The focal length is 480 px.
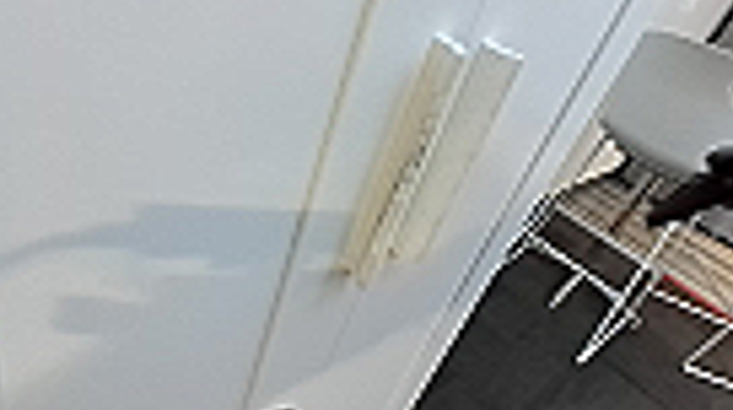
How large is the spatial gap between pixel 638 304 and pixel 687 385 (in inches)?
17.97

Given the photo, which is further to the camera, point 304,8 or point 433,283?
point 433,283

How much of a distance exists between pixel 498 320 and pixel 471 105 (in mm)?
1712

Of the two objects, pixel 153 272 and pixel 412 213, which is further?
pixel 412 213

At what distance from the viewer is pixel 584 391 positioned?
1.748m

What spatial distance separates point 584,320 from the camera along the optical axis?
210.8 centimetres

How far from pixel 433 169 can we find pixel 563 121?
28.6cm

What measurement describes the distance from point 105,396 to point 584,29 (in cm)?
54.4

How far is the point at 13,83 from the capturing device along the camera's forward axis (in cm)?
19.2

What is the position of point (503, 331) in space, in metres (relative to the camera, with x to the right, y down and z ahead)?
(0.540, 0.499, 1.892)

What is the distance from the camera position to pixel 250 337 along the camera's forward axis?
1.397ft

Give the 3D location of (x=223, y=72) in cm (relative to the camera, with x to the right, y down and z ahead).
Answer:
(-7.3, -6.8, 25.0)

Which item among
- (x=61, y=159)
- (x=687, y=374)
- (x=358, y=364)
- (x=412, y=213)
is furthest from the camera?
(x=687, y=374)

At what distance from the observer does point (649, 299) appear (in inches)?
94.63

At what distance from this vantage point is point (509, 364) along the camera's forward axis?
174.6cm

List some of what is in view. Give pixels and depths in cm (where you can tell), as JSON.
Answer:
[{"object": "white chair", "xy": [671, 89], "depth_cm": 155.2}, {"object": "handles", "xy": [428, 159]}]

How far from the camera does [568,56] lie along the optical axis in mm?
515

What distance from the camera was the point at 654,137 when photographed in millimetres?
1626
